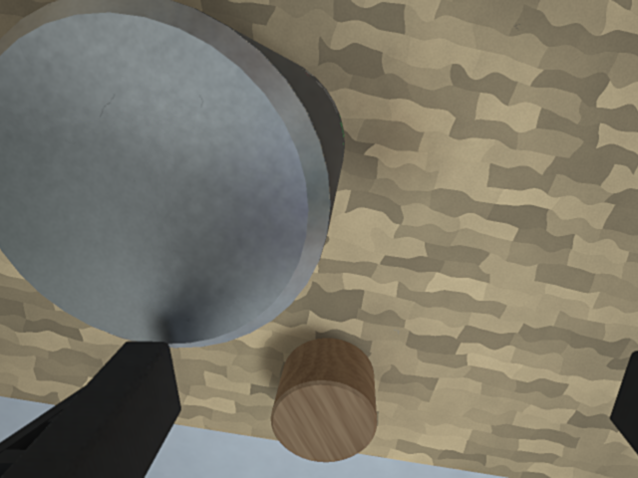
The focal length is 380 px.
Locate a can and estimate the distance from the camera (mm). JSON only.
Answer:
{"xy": [154, 168], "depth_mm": 75}

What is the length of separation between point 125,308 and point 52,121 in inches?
1.55

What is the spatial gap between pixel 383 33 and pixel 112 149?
12.9cm

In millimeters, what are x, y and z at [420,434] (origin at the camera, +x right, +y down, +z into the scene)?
(65, 124, 235)

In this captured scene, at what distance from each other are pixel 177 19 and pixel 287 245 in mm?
44

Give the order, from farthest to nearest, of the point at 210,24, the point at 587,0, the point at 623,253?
the point at 623,253, the point at 587,0, the point at 210,24

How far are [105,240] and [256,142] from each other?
0.04 meters

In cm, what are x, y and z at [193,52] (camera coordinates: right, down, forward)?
(-2.1, -3.2, 6.7)

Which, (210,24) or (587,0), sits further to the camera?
(587,0)

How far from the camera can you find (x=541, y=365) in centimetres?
21.0

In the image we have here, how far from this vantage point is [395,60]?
0.533 ft

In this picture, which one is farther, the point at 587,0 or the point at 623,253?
the point at 623,253

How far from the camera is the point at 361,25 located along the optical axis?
0.16 metres

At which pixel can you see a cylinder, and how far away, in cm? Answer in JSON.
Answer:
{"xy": [325, 401], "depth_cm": 18.5}

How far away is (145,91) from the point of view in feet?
0.23

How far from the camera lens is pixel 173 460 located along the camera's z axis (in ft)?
3.88

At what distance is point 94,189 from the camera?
0.256 feet

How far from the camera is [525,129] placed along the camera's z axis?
0.546 feet

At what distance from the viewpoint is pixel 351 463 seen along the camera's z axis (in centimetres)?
113.0
